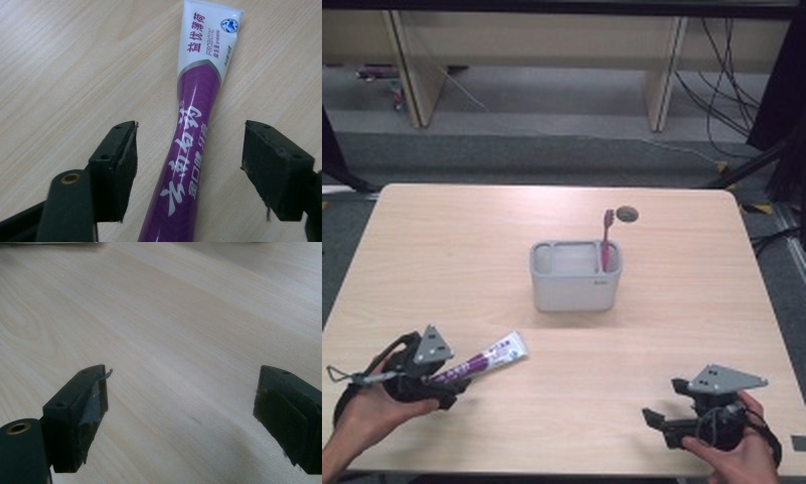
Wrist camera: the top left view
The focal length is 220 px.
**Question:** Tell me the distance from the viewpoint to the toothpaste tube at 192,151. (in millimeters) Digits only.
**Answer:** 107

**Question:** Of the surface at 230,91 and the surface at 81,177, which one is farther from the camera?
**Answer:** surface at 230,91

**Question:** For the surface at 231,97 and the surface at 73,76, whose distance to the camera is larger?
**Answer:** surface at 73,76

**Question:** How far away does the surface at 320,168 sit from the point where this was shot? (in millimeters) Digits only.
**Answer:** 124

**Question:** How far is the surface at 88,143 from where the picture was taken? (in millimeters) Digits only.
**Answer:** 152

**Question:** what depth is the surface at 65,152 at
(in millimeters) Digits only.
**Answer:** 152

